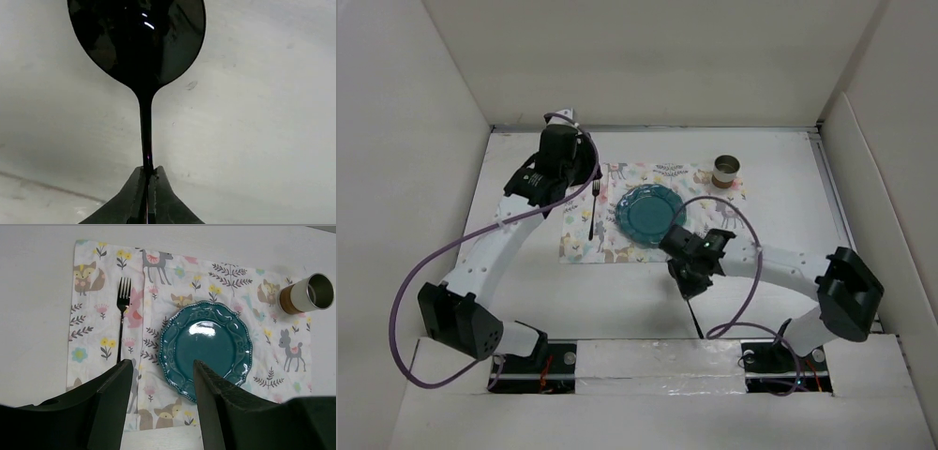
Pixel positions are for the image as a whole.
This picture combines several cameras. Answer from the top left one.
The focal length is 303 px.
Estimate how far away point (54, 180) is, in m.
0.22
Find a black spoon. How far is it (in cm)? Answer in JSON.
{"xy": [137, 12], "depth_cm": 10.6}
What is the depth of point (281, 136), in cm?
18.1
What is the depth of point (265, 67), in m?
0.15
